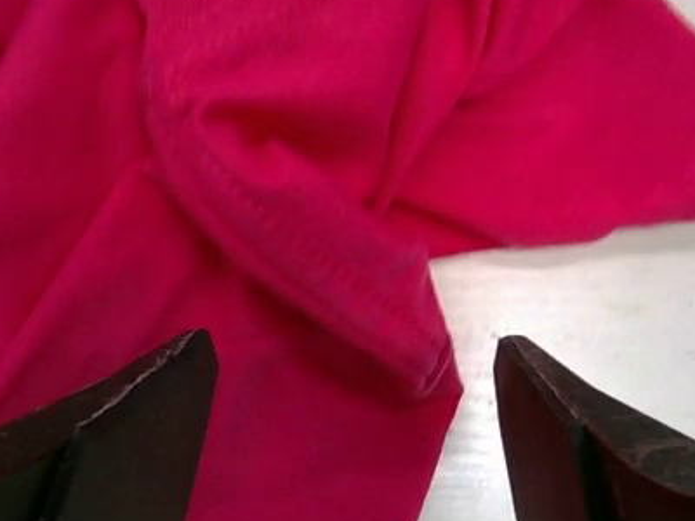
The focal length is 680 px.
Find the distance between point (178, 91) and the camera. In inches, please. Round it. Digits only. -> 5
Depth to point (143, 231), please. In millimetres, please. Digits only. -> 154
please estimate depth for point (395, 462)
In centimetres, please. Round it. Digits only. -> 18
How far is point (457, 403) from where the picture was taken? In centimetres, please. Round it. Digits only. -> 19
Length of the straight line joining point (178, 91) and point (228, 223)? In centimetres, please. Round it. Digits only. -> 3
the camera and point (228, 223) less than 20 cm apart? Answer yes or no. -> yes
